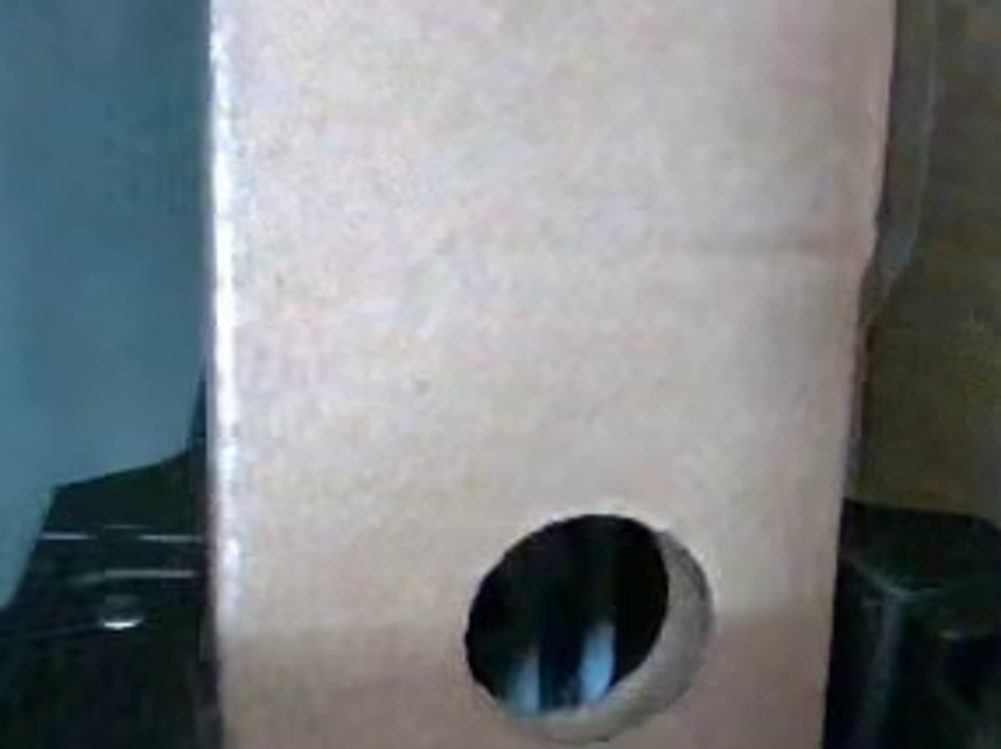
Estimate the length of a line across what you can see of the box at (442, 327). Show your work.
Actual size ≈ 5.2 cm
Edges: (216, 326), (860, 330)
Apparent size = sqrt((860 - 216)^2 + (330 - 326)^2) = 644 px
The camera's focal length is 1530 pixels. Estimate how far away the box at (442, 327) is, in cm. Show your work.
Distance from the camera = focal length * actual size / apparent size = 1530 * 5.2 / 644 = 12.4 cm
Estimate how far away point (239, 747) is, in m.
0.123
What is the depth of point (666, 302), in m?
0.122
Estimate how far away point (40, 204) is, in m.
0.263
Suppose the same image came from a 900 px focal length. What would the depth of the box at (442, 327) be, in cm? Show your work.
Distance from the camera = focal length * actual size / apparent size = 900 * 5.2 / 644 = 7.3 cm
